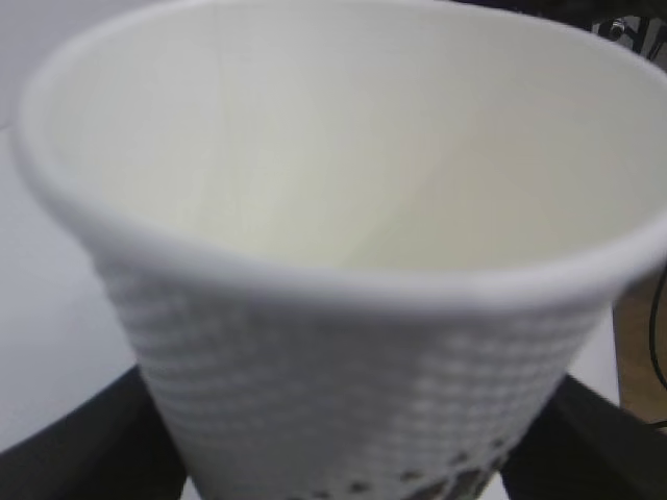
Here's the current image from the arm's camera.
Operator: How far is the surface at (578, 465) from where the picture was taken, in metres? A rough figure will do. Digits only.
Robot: 0.07
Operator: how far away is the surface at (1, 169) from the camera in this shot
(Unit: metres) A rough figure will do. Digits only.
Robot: 0.46
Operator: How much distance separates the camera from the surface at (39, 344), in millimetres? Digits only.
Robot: 301
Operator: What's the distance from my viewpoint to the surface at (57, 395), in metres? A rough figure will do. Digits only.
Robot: 0.27
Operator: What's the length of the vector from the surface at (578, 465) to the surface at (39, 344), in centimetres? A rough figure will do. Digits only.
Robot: 31
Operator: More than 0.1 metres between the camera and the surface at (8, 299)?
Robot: yes
